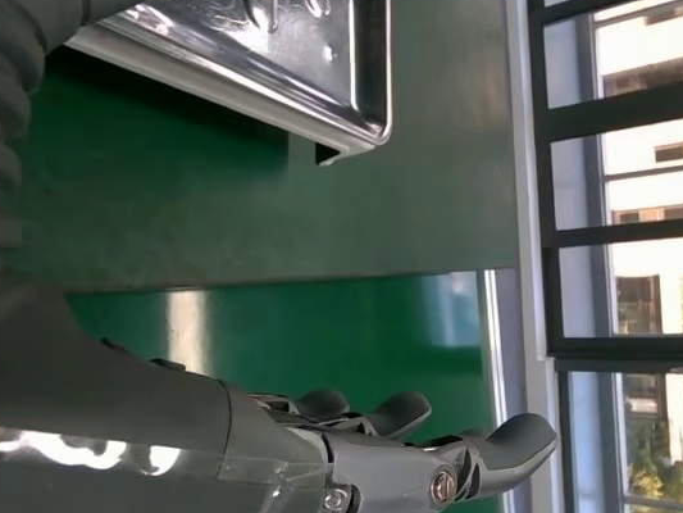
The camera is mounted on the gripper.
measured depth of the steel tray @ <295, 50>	0.32 m
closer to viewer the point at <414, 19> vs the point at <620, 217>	the point at <414, 19>
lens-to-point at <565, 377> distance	3.05 m
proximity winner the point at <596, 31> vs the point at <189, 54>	the point at <189, 54>
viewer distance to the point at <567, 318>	3.08 m
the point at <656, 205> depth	2.81 m
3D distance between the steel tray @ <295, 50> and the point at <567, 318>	3.10 m
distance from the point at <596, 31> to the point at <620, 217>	1.07 m
